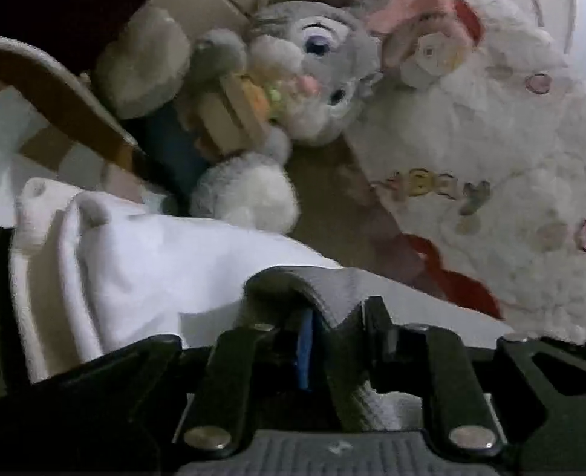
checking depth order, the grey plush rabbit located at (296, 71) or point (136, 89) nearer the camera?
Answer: Point (136, 89).
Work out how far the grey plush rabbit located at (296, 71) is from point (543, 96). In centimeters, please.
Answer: About 34.3 centimeters.
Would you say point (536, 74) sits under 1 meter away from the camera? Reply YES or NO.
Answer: YES.
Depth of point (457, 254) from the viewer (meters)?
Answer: About 0.529 meters.
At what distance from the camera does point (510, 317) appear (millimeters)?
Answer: About 478 millimeters.
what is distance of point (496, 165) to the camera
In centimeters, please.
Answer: About 53.1 centimeters.
